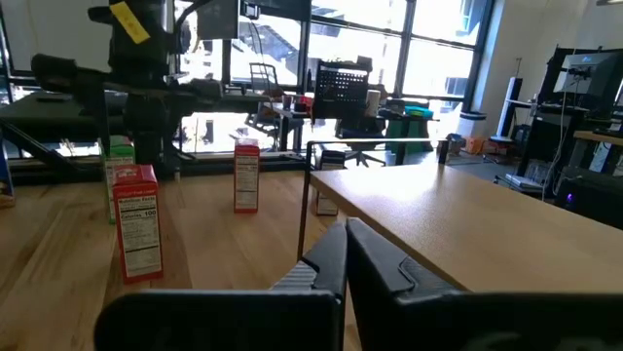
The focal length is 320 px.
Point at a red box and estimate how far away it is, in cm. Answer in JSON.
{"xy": [134, 185], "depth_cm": 33.7}
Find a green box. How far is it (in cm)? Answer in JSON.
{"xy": [122, 149], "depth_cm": 46.6}
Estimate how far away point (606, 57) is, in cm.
271.6
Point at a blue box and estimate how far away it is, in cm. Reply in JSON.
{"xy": [7, 198], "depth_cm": 50.1}
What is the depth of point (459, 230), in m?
0.232
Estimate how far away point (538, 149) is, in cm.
312.1
